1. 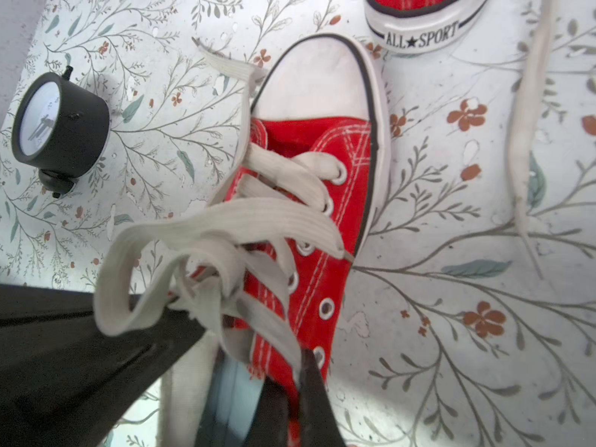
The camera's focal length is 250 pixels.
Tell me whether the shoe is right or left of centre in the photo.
right

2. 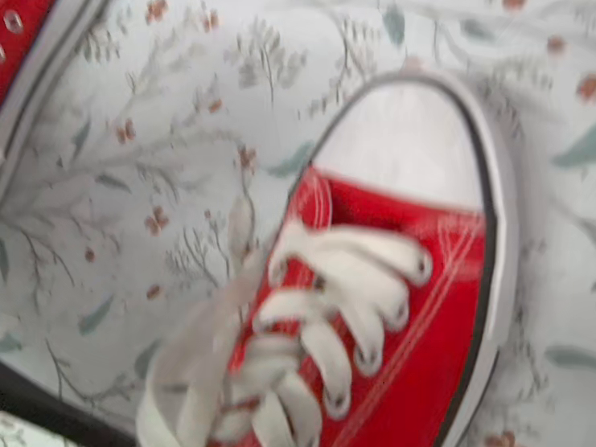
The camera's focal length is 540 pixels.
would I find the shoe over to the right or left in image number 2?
left

